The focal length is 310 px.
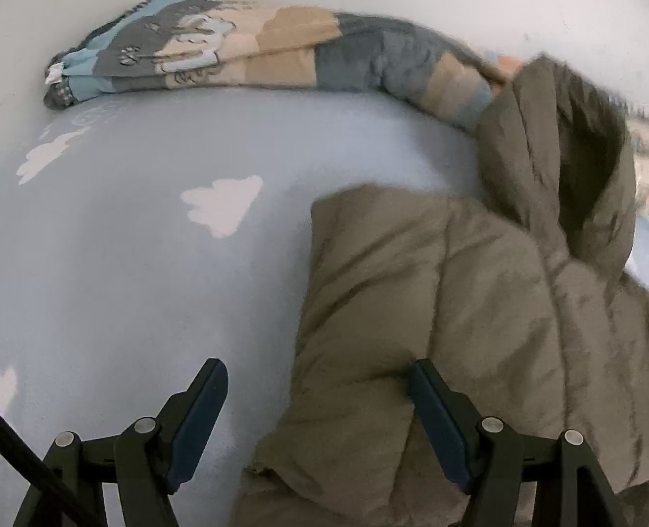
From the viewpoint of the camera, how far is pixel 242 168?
0.968 ft

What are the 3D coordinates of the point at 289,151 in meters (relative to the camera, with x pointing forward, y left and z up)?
(0.321, 0.039, 0.125)

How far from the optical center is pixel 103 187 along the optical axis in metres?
0.267

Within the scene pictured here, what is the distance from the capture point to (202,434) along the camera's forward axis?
0.077 meters

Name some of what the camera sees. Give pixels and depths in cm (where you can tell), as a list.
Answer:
- black cable [0,427]
- rolled patchwork blanket [242,52]: 38.1 cm
- olive-brown padded hooded jacket [460,328]: 14.0 cm

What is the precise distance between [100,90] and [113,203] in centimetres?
40.0

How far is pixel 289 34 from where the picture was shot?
368 mm

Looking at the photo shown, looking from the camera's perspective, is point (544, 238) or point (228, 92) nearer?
point (544, 238)

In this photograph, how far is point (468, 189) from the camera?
12.64 inches

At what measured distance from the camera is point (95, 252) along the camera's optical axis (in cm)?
21.5

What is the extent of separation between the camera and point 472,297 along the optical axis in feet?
0.492

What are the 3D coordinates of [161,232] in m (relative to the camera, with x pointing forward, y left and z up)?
(0.234, 0.139, 0.028)

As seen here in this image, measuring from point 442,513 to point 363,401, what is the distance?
0.066 meters

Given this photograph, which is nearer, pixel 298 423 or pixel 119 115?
pixel 298 423

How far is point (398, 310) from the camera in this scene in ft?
0.486

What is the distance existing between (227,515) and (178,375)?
91 millimetres

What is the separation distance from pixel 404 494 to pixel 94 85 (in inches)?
28.61

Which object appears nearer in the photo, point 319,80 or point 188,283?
point 188,283
